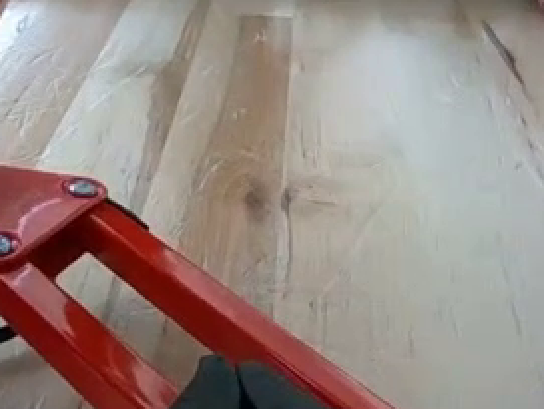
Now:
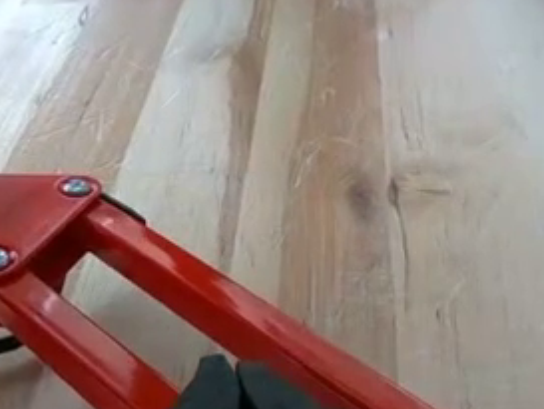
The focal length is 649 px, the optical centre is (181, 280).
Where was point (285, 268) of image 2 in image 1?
hidden
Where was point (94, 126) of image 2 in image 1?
[19, 121]
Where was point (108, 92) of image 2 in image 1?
[36, 93]
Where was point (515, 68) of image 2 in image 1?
[404, 107]
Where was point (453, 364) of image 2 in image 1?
[319, 346]
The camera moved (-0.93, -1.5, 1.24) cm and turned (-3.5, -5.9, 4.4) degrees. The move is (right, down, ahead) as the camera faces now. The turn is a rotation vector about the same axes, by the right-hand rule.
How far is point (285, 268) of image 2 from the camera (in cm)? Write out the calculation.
In image 1: hidden, so can't triangulate
Depth by eye ≈ 16.7 cm
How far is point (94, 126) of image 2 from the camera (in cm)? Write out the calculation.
In image 1: (19, 121)
Lens distortion: small
Corrected for the turn = (19, 121) rotated by (3.5, 5.9, -4.4) degrees = (73, 93)
Shift in y = 93 - 126 = -33 px
Pixels from centre = 93 - 280 = -187 px
Depth = (focal length × move down - pixels from centre × move ahead) / shift = (649 × (-1.5) - (-187) × 1.24) / (-33) = (-973.5 - (-231.88)) / (-33) = -741.62 / (-33) = 22.5 cm
